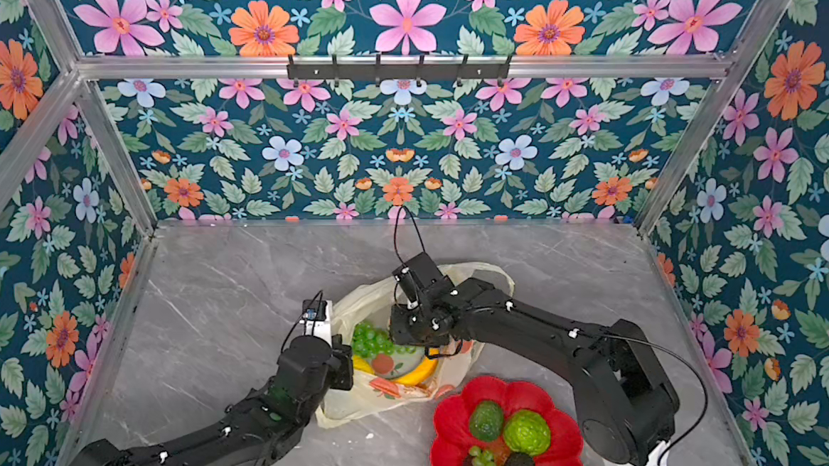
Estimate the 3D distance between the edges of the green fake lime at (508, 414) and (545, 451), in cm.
7.9
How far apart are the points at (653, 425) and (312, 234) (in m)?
0.834
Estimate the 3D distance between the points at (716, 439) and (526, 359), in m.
0.525
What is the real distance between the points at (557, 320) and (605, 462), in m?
0.161
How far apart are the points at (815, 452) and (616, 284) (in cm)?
44.0
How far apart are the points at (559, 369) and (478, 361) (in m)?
0.385
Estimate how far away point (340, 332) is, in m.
0.891
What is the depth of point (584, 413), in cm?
55.4
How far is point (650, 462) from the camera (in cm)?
55.9
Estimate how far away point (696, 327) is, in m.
1.094
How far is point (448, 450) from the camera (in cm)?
87.4
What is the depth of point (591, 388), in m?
0.521
